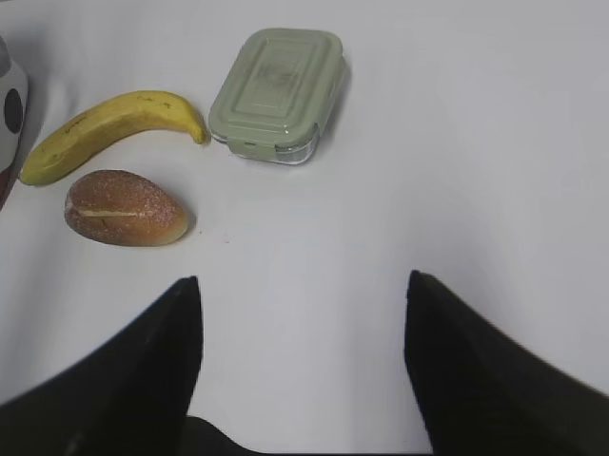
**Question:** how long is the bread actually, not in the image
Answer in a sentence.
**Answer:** Measured end to end, the bread is approximately 104 mm.

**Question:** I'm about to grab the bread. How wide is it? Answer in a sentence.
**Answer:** The bread is roughly 60 mm across.

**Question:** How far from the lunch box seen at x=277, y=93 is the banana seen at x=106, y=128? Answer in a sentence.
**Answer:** Measured point to point, the banana and the lunch box are 189 mm apart.

